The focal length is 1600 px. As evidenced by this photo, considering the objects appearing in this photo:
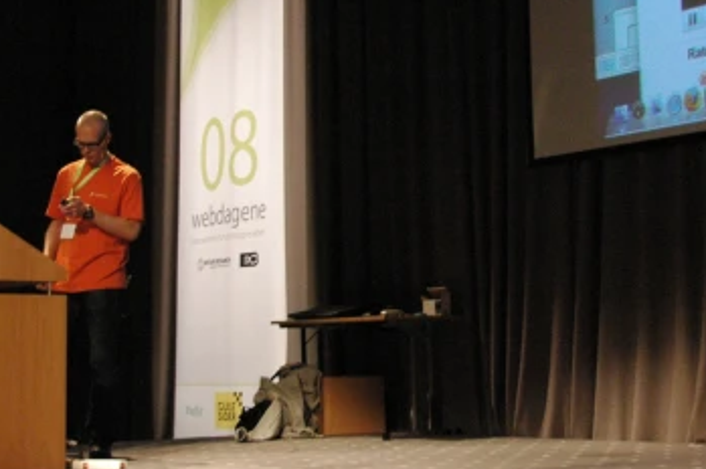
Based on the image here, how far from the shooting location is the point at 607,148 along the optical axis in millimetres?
5858

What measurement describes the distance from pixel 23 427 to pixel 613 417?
225 centimetres

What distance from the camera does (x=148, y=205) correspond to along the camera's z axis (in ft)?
29.9

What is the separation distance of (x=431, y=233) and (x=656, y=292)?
1.38m

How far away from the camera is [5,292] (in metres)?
5.25

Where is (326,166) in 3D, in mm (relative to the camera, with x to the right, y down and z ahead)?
(-124, -323, 7606)

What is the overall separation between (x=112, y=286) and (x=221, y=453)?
3.06ft

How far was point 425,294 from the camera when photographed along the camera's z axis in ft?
21.8

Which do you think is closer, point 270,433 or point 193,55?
point 270,433

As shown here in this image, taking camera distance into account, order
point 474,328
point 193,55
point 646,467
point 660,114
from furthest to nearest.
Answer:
point 193,55
point 474,328
point 660,114
point 646,467

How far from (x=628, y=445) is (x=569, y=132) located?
121cm

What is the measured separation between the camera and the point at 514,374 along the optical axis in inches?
261

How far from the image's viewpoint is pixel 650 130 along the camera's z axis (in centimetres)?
559

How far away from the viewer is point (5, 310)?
511cm

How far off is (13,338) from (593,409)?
232 cm

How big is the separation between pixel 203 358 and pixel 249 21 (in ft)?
5.83

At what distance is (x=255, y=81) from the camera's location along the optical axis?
8.13 m

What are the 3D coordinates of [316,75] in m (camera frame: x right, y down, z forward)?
(-0.18, -0.77, 7.70)

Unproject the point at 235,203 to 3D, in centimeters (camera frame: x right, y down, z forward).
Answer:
(-60, -16, 825)

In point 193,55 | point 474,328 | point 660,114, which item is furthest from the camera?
point 193,55

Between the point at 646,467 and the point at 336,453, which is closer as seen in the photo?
the point at 646,467

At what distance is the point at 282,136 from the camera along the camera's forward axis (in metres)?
7.86

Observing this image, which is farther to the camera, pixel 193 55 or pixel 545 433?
pixel 193 55
